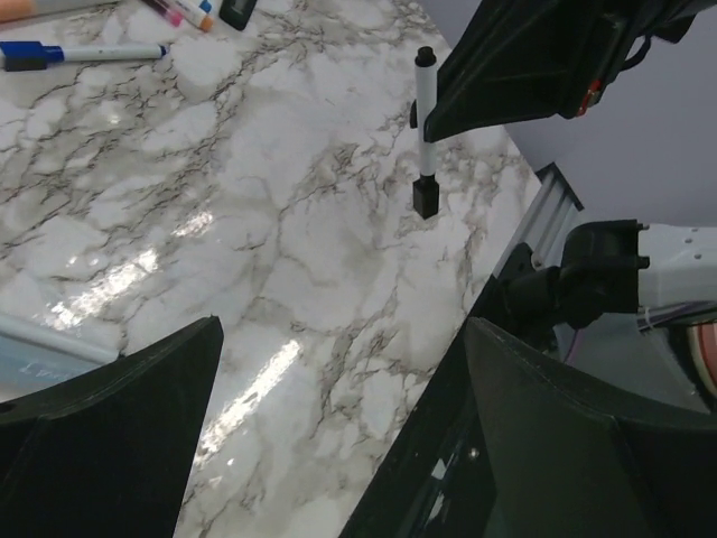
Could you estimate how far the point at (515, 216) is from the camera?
about 23.1 inches

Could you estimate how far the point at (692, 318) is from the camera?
about 25.2 inches

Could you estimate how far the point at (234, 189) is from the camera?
about 13.2 inches

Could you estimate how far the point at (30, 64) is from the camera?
about 10.5 inches

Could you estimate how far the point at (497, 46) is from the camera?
about 8.0 inches

